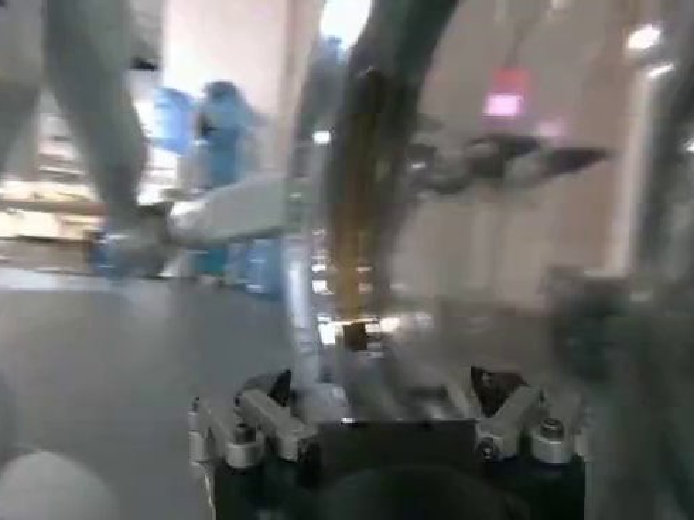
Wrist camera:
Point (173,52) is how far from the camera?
About 335.8 cm.
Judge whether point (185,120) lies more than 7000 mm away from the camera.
No.
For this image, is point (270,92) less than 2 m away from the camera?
No.
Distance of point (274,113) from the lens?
Close to 349.4 cm.
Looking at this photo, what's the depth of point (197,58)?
Roughly 337.8 cm.
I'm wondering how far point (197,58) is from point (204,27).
That's roughly 22.0 cm.
